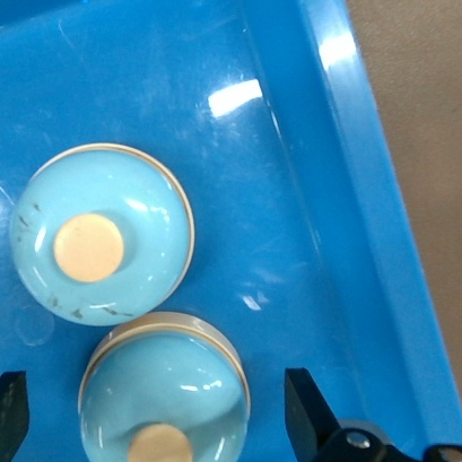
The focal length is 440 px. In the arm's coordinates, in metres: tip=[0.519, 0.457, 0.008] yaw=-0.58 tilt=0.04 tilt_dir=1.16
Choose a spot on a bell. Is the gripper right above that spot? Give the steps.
Bell: pixel (165, 403)
Going straight down, the gripper lands at: (155, 377)
Gap right in the image ≈ 0.005 m
Gap up in the image ≈ 0.005 m (as if seen from straight overhead; perspective puts the point's pixel below the landing spot)
Image right, in the arm's axes = (cos(yaw), sin(yaw)) = (cos(-0.58), sin(-0.58)) = (0.836, -0.548)
Image up, in the arm's axes = (-sin(yaw), cos(yaw)) = (0.548, 0.836)
Move = gap right * image right + gap up * image up = 0.005 * (0.836, -0.548) + 0.005 * (0.548, 0.836) = (0.007, 0.001) m
Goal = tip + move = (0.519, 0.457) + (0.007, 0.001) = (0.526, 0.458) m
Distance to move = sqrt(0.007^2 + 0.001^2) = 0.007 m
Lined up (within 0.02 m)? 0.007 < 0.02, so yes
